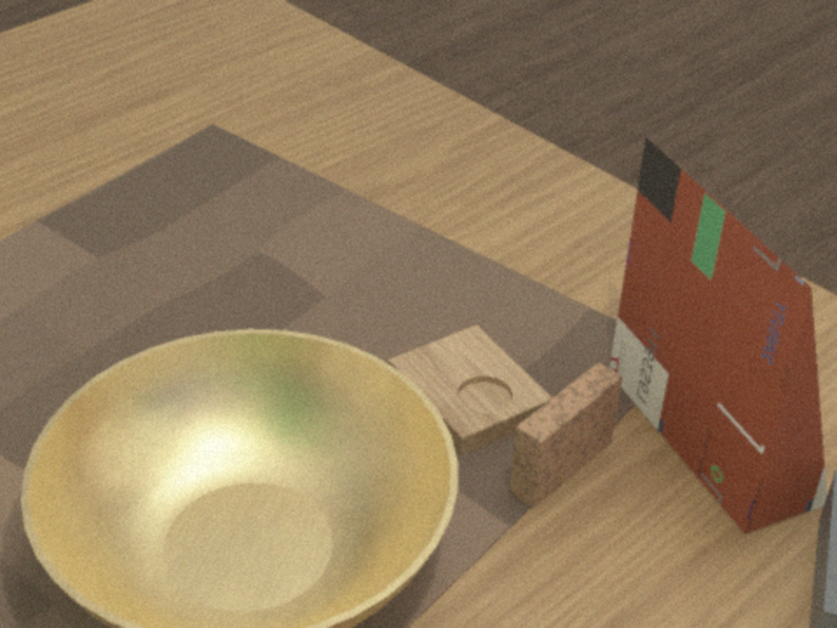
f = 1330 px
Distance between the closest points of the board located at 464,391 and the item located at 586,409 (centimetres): 1.8
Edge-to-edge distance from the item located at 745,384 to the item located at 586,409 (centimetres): 2.5
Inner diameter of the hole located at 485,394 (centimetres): 2.7
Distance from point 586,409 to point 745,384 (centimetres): 7.1
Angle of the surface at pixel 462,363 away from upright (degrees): 90
